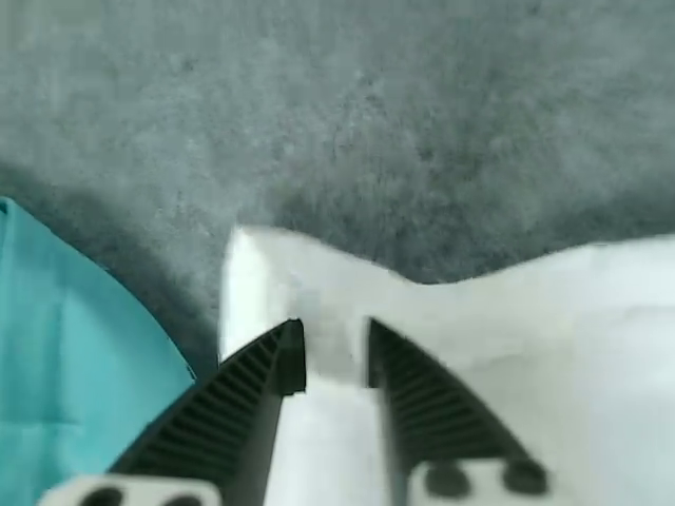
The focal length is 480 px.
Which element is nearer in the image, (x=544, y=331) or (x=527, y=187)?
(x=544, y=331)

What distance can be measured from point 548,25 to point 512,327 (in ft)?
0.43

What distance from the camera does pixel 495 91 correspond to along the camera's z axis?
20.0 cm

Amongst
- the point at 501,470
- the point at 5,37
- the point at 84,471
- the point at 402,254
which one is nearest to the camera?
the point at 501,470

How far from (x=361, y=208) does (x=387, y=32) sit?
0.262ft

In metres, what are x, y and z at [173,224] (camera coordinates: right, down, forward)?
(-0.067, -0.013, 0.196)

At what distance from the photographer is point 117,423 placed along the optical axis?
0.15 metres

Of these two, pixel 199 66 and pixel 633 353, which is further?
pixel 199 66

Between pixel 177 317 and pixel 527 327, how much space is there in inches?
5.16

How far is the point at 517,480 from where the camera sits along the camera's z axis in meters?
0.07

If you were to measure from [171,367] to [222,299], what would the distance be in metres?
0.03

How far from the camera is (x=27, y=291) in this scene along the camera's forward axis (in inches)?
6.02

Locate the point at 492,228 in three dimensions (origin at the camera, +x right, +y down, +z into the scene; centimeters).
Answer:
(6.1, -1.0, 18.9)

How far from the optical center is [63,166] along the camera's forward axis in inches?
7.98

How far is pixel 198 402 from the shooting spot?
3.80 inches

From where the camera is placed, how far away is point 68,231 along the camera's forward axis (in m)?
0.20

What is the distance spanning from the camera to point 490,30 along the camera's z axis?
0.20 metres

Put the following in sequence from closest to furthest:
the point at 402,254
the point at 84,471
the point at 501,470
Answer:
1. the point at 501,470
2. the point at 84,471
3. the point at 402,254

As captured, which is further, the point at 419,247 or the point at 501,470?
the point at 419,247

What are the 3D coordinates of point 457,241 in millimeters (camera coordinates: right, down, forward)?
(47, -5, 188)

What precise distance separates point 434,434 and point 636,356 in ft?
0.41

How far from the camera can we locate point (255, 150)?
0.20 meters

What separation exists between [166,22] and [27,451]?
0.18 metres
